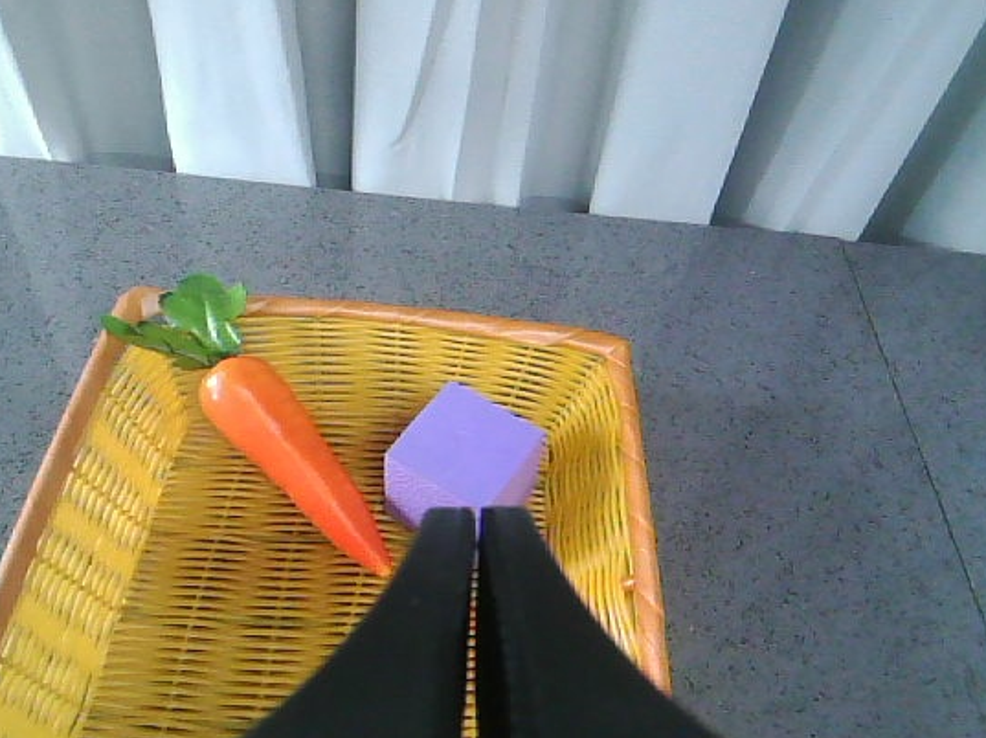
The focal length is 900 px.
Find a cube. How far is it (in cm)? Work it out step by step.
Pixel: (461, 452)
Edge pixels: (402, 433), (523, 505)
Size in pixels = √((523 - 402)² + (505 - 433)²) = 141 px
True size ≈ 7.7 cm
Distance from the camera = focal length · true size / size in pixels = 900 · 7.7 / 141 = 49.1 cm
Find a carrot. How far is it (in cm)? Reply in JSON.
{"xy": [289, 459], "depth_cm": 46.4}
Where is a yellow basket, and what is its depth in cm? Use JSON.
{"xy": [628, 467], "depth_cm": 46.7}
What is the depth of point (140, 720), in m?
0.413
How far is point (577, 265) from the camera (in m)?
0.655
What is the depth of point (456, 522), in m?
0.106
